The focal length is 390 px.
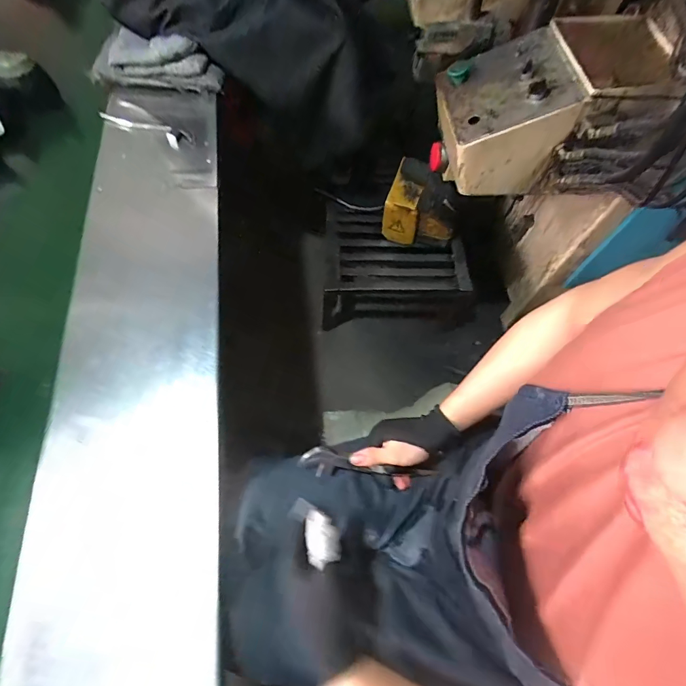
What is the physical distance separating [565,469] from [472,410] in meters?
0.214

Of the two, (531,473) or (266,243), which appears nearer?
(531,473)

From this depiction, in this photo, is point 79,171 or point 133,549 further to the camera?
point 79,171

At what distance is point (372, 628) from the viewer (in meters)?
0.485

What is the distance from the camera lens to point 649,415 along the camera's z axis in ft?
0.743

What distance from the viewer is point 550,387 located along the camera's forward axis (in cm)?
30.6

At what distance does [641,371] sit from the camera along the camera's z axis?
0.245 metres

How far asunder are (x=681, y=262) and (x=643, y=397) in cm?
10.0

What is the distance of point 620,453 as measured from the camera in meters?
0.236

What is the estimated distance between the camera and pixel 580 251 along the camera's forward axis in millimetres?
1044

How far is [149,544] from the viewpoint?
0.511 meters

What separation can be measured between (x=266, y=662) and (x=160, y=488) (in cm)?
25.3

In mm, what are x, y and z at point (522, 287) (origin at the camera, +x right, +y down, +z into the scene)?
(627, -194, 1376)

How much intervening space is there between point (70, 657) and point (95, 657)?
25 mm

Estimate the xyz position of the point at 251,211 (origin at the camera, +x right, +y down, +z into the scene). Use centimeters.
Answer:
(-28.9, -41.5, 124.3)

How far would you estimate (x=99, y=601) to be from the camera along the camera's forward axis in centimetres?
46.9

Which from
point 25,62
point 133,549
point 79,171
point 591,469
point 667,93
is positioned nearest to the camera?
point 591,469

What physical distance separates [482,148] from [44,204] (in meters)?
0.936

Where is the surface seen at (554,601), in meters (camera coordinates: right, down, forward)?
(0.134, 0.164, 0.249)

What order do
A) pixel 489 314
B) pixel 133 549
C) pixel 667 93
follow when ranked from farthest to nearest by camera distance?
pixel 489 314 > pixel 667 93 > pixel 133 549

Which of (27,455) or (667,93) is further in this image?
(667,93)

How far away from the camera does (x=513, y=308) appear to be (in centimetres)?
141.4

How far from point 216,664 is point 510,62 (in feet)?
3.569
